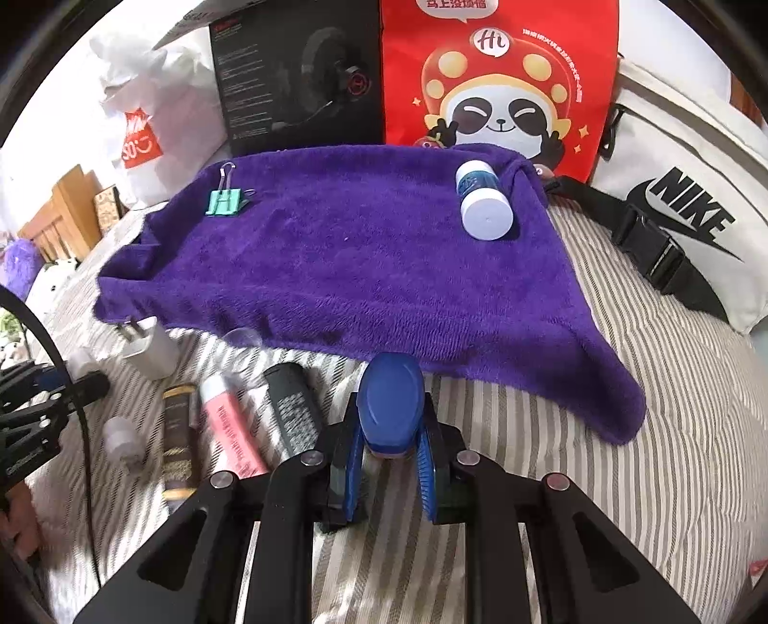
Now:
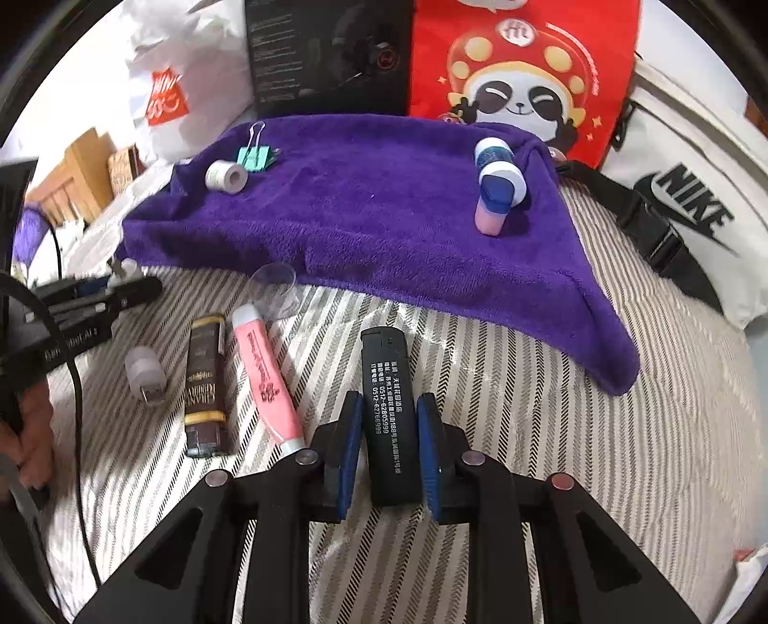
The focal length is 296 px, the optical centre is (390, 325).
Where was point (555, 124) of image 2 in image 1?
[539, 138]
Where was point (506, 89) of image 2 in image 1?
[485, 105]
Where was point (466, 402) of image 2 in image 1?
hidden
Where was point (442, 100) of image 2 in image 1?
[418, 123]
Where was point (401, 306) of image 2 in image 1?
hidden
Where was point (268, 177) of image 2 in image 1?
[240, 222]
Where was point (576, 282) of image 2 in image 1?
[573, 332]
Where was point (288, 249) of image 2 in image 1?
[250, 316]
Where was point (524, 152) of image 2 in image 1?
[509, 173]
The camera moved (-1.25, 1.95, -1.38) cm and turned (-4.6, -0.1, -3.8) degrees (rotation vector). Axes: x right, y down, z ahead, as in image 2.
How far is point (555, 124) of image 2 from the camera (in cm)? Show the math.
Match in image 1: (539, 138)
Lens distortion: too large to triangulate
Depth by eye ≈ 22.0 cm
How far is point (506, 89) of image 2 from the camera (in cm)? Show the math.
Match in image 1: (485, 105)
Lens distortion: too large to triangulate
Depth by eye ≈ 20.7 cm
